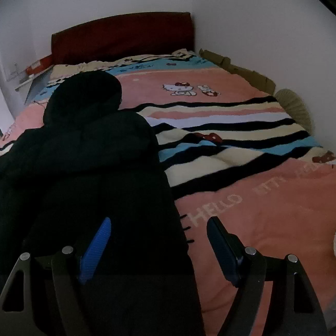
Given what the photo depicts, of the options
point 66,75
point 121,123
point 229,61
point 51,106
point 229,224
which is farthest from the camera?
point 66,75

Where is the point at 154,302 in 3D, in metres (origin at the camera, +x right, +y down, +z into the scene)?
(-0.012, 0.144, 0.126)

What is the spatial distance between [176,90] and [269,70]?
535 mm

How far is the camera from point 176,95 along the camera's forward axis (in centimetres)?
64.8

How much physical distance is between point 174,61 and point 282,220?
134.1 centimetres

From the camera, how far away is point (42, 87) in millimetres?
1095

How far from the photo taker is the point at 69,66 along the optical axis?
3.657ft

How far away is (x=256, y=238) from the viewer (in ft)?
0.700

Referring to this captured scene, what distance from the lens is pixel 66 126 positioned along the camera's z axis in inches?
16.58

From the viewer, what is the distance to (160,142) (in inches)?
16.57

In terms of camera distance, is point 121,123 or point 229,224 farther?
point 121,123

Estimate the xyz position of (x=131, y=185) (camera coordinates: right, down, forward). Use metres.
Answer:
(-0.062, 0.030, 0.265)

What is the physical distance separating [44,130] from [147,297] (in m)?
0.544

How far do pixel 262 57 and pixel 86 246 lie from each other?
1.027 m

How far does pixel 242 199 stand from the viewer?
0.264 metres

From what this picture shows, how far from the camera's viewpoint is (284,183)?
280mm

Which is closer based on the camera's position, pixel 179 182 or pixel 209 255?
pixel 209 255
